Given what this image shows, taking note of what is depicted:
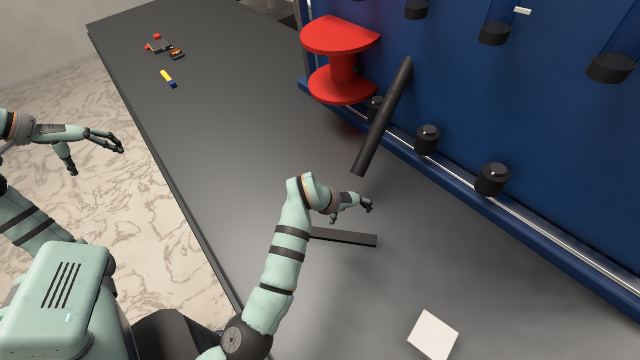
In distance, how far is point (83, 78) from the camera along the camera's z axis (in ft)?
11.93

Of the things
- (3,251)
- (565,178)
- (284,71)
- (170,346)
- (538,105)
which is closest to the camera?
(538,105)

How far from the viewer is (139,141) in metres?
2.68

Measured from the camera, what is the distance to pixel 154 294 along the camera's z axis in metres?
1.72

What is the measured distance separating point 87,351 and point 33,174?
2.96 metres

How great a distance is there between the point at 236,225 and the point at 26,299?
0.55m

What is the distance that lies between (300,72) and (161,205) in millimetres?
1510

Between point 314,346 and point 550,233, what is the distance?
68.2 cm

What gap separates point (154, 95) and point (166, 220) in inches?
37.72

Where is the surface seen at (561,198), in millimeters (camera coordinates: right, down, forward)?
(607, 47, 701)

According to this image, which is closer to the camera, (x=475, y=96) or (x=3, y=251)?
(x=475, y=96)

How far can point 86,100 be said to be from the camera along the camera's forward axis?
3275 millimetres

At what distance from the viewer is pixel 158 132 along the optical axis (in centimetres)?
130.9

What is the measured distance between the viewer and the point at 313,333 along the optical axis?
0.71m

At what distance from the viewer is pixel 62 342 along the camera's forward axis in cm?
40.6

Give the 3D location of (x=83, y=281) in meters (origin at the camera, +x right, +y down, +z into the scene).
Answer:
(-0.399, 0.171, 0.470)

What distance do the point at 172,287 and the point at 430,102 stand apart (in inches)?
69.95

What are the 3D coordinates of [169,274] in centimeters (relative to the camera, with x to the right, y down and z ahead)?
(-96.5, 60.6, 178.7)

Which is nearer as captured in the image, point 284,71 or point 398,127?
point 398,127

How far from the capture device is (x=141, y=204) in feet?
7.15

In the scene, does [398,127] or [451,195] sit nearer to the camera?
[451,195]

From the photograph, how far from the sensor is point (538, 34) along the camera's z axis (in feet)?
1.82

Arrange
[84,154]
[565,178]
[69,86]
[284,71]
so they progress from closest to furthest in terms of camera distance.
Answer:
[565,178] < [284,71] < [84,154] < [69,86]
